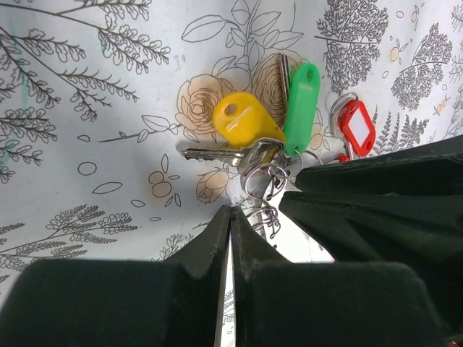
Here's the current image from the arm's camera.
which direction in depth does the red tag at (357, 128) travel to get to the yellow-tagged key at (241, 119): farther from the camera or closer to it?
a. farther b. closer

b

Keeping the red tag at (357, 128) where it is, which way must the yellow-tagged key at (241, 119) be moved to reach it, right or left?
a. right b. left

a

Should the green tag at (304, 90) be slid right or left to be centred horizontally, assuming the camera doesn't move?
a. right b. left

b

